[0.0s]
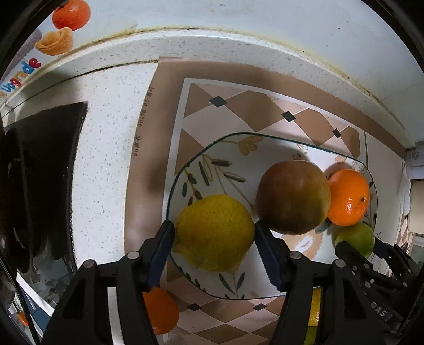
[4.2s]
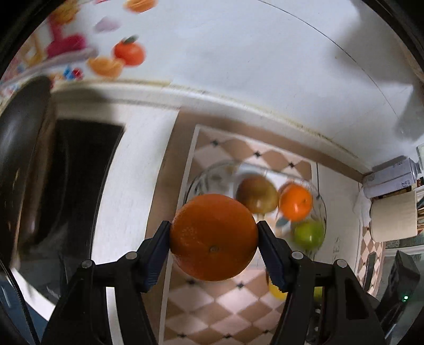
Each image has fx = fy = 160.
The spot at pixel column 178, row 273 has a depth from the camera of 8.6 in.
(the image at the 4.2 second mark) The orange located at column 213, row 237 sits 3.6 in from the camera.
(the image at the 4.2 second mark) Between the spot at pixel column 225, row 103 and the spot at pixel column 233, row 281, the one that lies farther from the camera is the spot at pixel column 225, row 103.
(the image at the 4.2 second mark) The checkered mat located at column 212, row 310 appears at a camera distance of 8.3 in.
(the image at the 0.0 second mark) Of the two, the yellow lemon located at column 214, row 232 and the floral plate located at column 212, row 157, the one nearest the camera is the yellow lemon.
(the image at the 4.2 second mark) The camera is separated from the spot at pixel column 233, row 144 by 11.7 in.
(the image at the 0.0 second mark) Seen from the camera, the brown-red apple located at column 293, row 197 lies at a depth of 3.8 in.
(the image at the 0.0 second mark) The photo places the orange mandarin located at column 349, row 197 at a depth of 4.5 in.
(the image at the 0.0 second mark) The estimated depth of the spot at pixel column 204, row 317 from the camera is 6.0 in.
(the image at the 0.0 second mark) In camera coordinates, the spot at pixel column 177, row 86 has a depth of 6.2 in.
